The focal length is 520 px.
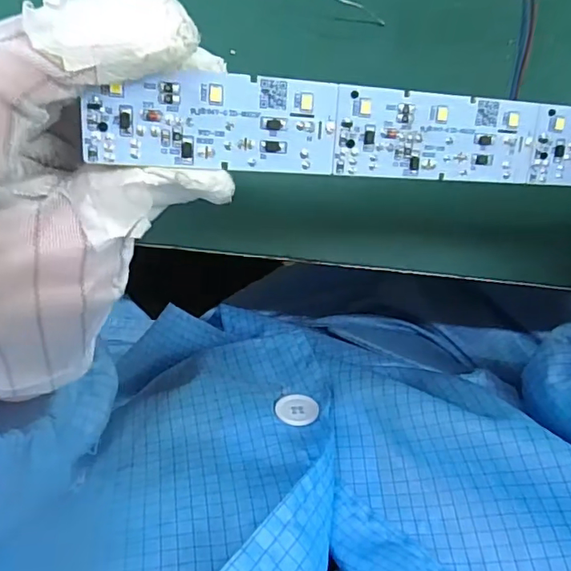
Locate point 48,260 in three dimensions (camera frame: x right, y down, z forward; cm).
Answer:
(-6.0, -0.7, 13.6)

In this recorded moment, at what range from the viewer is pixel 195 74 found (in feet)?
0.426

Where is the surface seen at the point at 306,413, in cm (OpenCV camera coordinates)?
(1.0, 5.7, 23.5)

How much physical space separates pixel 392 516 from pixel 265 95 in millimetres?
162

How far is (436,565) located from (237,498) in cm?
7.5

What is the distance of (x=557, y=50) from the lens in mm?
246

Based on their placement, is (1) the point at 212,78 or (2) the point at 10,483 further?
(2) the point at 10,483

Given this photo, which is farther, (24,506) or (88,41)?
(24,506)

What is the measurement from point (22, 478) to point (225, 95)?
14.8 cm

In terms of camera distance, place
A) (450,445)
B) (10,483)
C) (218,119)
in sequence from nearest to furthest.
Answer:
(218,119)
(10,483)
(450,445)

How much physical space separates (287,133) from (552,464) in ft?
0.478

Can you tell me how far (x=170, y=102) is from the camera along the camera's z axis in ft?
0.427

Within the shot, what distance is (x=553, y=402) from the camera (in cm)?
24.0

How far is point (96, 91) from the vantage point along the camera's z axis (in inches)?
4.94

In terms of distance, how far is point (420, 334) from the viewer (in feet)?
1.264

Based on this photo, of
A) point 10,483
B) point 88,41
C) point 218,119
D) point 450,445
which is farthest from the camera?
point 450,445

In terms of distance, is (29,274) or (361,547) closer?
(29,274)

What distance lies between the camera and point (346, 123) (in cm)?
14.2

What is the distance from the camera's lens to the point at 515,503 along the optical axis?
190 millimetres

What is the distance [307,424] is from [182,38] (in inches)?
6.53

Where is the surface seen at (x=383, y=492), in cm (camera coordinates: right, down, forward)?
(4.0, 8.4, 21.1)

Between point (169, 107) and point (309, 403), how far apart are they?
0.153m

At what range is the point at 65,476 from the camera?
199 mm
